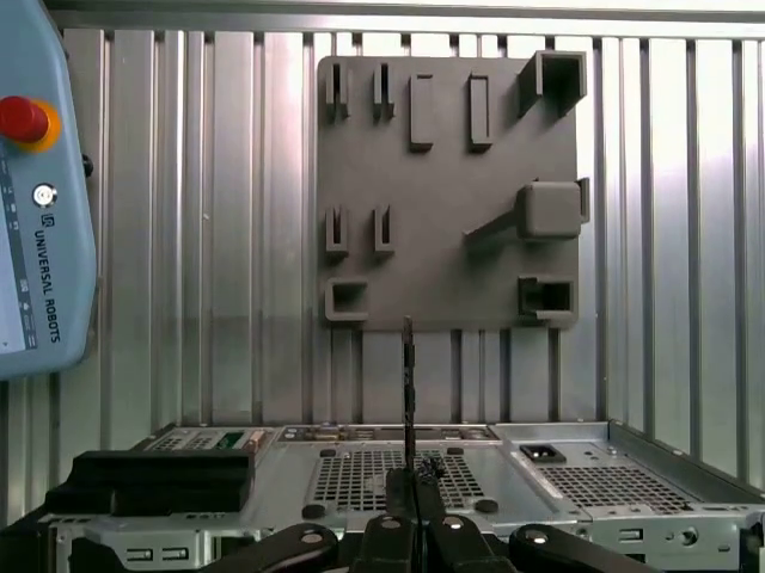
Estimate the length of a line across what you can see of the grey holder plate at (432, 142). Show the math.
Real size ≈ 21.5 cm
Edges: (448, 59), (455, 327)
Size in the image = sqrt((455 - 448)^2 + (327 - 59)^2) = 268 px
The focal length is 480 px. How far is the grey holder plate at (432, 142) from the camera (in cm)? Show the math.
Distance = focal length * real size / size in the image = 480 * 21.5 / 268 = 38.5 cm
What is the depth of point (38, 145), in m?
0.329
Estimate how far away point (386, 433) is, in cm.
34.8
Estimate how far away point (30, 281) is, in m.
0.331
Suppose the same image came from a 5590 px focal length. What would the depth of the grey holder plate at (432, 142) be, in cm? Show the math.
Distance = focal length * real size / size in the image = 5590 * 21.5 / 268 = 448.5 cm
